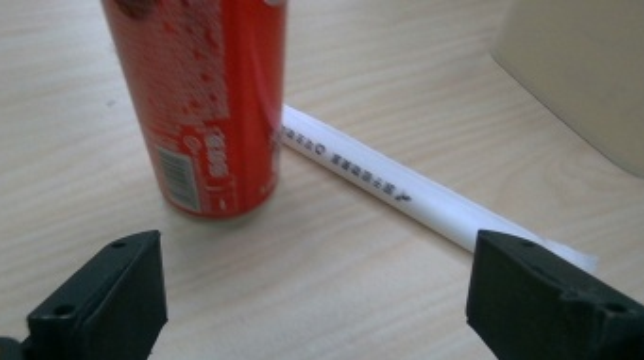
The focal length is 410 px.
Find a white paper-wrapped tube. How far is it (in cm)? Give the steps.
Location: (412, 193)
Edge pixels: (422, 221), (440, 185)
Span in the image = √((440 - 422)² + (221 - 185)²) = 40 px
Actual span ≈ 1.8 cm
Distance from the camera = focal length · actual span / span in the image = 410 · 1.8 / 40 = 18.4 cm
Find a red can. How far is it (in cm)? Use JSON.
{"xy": [199, 46], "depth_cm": 11.2}
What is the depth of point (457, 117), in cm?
23.1
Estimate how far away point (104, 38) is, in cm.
25.9
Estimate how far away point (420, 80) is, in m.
0.25
